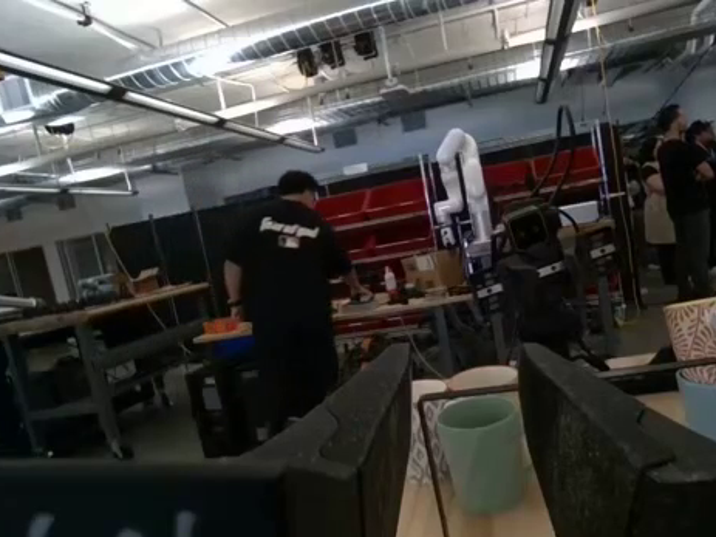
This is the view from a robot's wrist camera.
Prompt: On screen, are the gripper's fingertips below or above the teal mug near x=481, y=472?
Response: Above

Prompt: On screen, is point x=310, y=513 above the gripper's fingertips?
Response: No

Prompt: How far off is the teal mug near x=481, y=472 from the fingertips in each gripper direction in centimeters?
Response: Right 4.3 centimetres / down 30.3 centimetres / forward 32.0 centimetres

